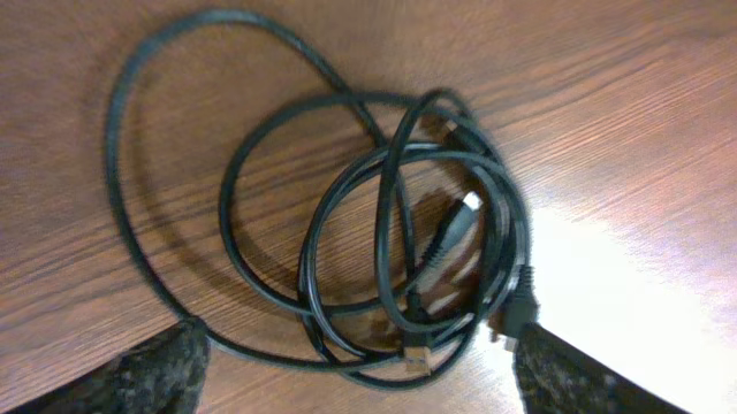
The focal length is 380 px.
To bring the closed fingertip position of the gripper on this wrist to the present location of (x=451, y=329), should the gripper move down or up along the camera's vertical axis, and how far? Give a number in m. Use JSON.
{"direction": "down", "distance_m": 0.035}

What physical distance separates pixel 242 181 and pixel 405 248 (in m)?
0.094

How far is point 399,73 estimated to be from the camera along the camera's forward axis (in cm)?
20.9

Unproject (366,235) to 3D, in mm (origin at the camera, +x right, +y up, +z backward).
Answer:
(-2, -15, -206)

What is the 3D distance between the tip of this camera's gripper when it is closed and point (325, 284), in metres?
0.108

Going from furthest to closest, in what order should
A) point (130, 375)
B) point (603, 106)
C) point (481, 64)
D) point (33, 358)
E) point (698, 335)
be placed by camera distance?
point (698, 335) > point (603, 106) > point (481, 64) > point (33, 358) > point (130, 375)

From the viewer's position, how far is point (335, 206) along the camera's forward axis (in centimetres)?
19.6

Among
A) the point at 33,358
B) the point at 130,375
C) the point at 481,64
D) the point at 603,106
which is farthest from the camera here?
the point at 603,106

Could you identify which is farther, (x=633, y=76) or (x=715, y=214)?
(x=715, y=214)

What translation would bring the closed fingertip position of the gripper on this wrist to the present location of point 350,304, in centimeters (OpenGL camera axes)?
(-0.9, -1.8, -10.6)

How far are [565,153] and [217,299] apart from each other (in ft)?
0.735

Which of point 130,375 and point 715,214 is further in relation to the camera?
point 715,214

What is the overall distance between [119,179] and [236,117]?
0.062 metres

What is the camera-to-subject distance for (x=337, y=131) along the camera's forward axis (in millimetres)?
201

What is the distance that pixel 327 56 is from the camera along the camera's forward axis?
0.198 m

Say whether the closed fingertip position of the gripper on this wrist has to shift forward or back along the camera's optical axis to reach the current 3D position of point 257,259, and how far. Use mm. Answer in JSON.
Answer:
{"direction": "forward", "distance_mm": 96}

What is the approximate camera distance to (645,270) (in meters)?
0.258

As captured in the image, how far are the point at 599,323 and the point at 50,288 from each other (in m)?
0.312

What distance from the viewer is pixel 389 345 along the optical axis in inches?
8.28

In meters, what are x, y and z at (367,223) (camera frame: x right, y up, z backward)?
(-0.001, -0.009, -0.206)

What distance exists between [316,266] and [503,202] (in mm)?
113

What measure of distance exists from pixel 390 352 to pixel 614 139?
202 mm

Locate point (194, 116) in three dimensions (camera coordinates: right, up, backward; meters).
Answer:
(-0.086, 0.045, -0.182)

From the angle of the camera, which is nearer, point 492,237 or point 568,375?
point 568,375

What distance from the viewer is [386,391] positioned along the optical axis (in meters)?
0.210

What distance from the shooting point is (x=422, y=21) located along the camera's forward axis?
0.695 ft

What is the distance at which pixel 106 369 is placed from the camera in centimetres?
6.5
